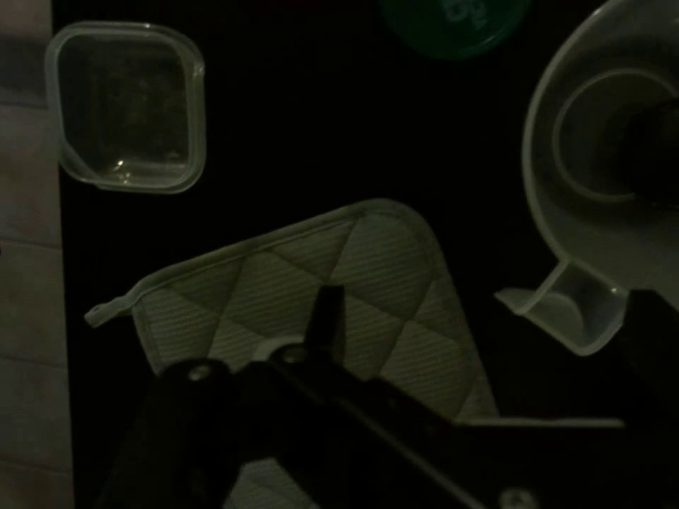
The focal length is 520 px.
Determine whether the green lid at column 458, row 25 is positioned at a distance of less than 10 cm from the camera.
no
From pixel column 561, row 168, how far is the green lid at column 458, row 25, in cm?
about 9.8 cm
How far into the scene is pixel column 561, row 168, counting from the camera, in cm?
about 28.3 cm
